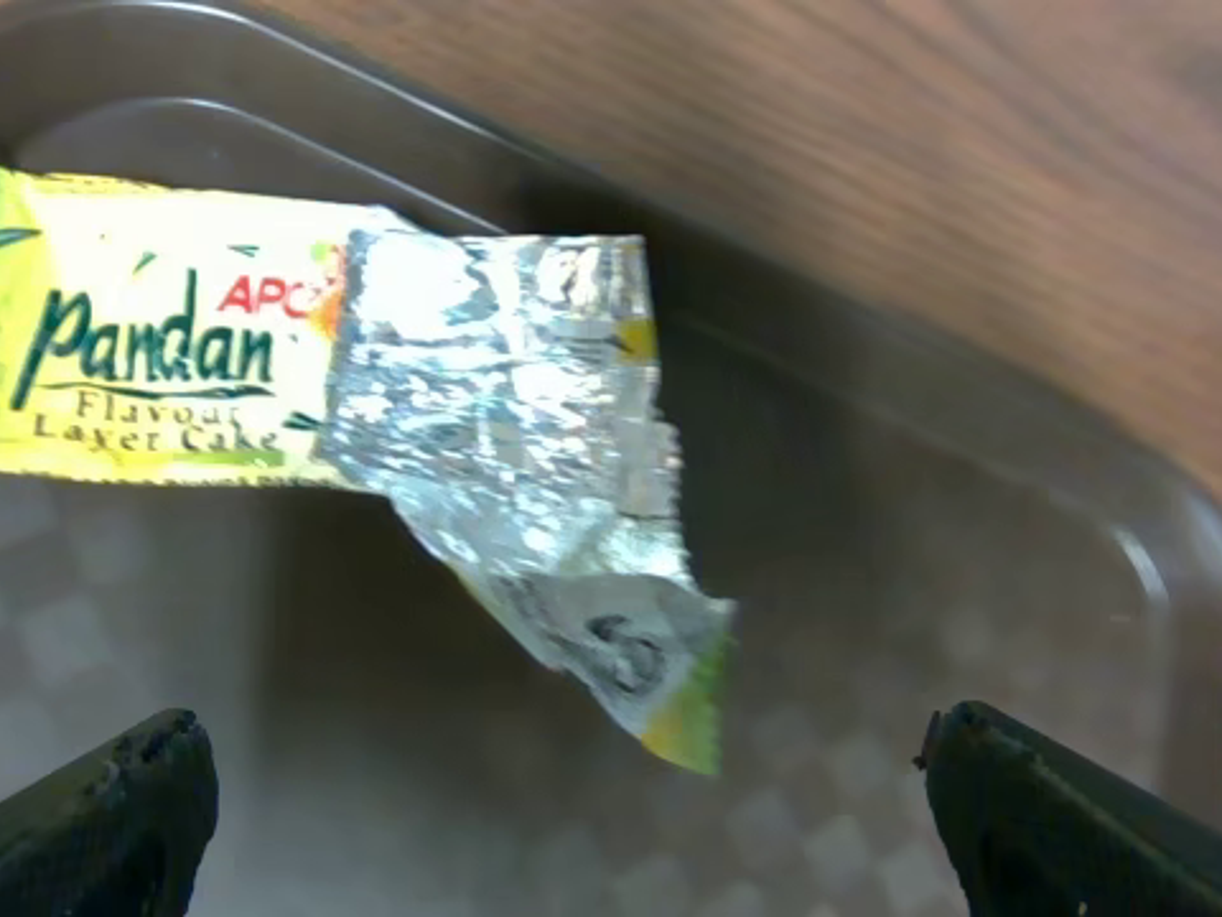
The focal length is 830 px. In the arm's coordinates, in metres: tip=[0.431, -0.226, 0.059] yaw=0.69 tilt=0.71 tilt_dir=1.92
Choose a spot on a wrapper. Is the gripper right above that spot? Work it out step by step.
Wrapper: pixel (156, 334)
Spot straight below the gripper: (466, 706)
Offset right in the picture ≈ -0.059 m
Offset up in the picture ≈ 0.064 m
Picture right, in the arm's axes = (cos(yaw), sin(yaw)) = (cos(0.69), sin(0.69)) = (0.771, 0.637)
Picture up, in the arm's axes = (-sin(yaw), cos(yaw)) = (-0.637, 0.771)
Move = offset right * picture right + offset up * picture up = -0.059 * (0.771, 0.637) + 0.064 * (-0.637, 0.771) = (-0.086, 0.012) m
Goal = tip + move = (0.431, -0.226) + (-0.086, 0.012) = (0.345, -0.214) m
Length of the move = sqrt((-0.086)^2 + 0.012^2) = 0.087 m
Lined up (within 0.02 m)? 0.087 >= 0.02, so no
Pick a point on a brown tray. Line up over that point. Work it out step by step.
Brown tray: pixel (963, 551)
Spot straight below the gripper: (466, 706)
Offset right in the picture ≈ 0.111 m
Offset up in the picture ≈ 0.033 m
Picture right, in the arm's axes = (cos(yaw), sin(yaw)) = (cos(0.69), sin(0.69)) = (0.771, 0.637)
Picture up, in the arm's axes = (-sin(yaw), cos(yaw)) = (-0.637, 0.771)
Move = offset right * picture right + offset up * picture up = 0.111 * (0.771, 0.637) + 0.033 * (-0.637, 0.771) = (0.065, 0.096) m
Goal = tip + move = (0.431, -0.226) + (0.065, 0.096) = (0.496, -0.130) m
Length of the move = sqrt(0.065^2 + 0.096^2) = 0.116 m
Already lined up (within 0.02 m)? 0.116 >= 0.02, so no
